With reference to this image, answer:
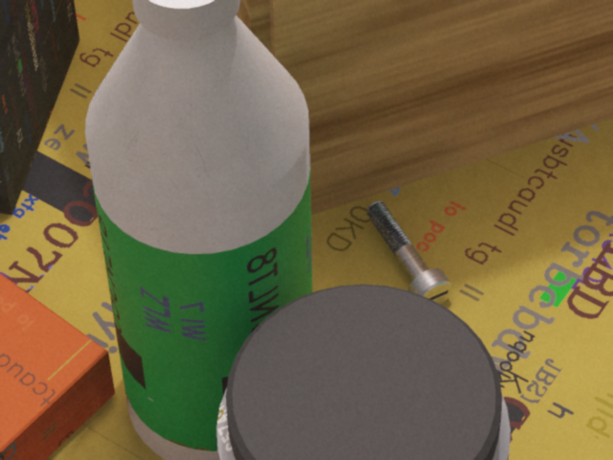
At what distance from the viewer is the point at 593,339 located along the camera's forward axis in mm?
742

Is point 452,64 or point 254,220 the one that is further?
point 452,64

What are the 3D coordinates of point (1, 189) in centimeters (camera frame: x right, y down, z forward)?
(-11.5, -1.5, 76.8)

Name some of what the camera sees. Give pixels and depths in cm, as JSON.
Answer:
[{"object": "bolt", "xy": [409, 256], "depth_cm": 75.2}]

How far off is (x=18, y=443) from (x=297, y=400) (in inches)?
5.30

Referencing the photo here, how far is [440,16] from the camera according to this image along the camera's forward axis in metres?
0.72

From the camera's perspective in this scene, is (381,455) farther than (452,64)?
No

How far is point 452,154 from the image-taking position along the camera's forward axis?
2.572ft

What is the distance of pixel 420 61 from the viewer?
0.73m

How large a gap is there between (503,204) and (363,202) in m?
0.05

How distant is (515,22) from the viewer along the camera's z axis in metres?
0.74

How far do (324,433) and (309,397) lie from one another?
1.3cm

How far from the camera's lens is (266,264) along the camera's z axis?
624mm

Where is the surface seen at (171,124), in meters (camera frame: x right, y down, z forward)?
(-0.038, -0.030, 0.580)

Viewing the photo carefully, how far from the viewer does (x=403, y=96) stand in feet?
2.44

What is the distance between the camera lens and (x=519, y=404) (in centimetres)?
72.5

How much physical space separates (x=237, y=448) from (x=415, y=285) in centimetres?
16.7

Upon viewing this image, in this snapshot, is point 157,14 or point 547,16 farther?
point 547,16
